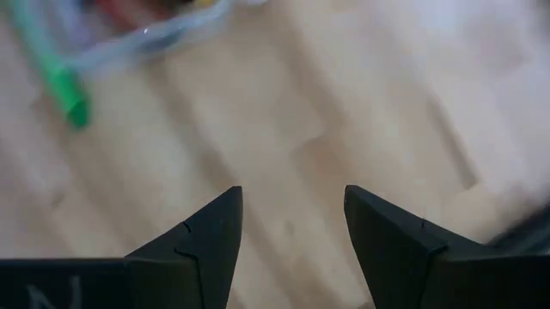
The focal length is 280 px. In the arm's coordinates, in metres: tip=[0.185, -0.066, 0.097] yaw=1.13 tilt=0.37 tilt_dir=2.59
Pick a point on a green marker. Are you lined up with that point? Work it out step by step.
Green marker: pixel (65, 88)
Spot straight below the gripper: (282, 180)
Offset right in the image ≈ -0.158 m
Offset up in the image ≈ 0.068 m
Image right, in the arm's axes = (cos(yaw), sin(yaw)) = (cos(1.13), sin(1.13)) = (0.427, 0.904)
Image up, in the arm's axes = (-sin(yaw), cos(yaw)) = (-0.904, 0.427)
Move = offset right * image right + offset up * image up = -0.158 * (0.427, 0.904) + 0.068 * (-0.904, 0.427) = (-0.129, -0.114) m
Goal = tip + move = (0.185, -0.066) + (-0.129, -0.114) = (0.056, -0.180) m
Length of the move = sqrt((-0.129)^2 + (-0.114)^2) = 0.172 m
Lined up (within 0.02 m)? 0.172 >= 0.02, so no
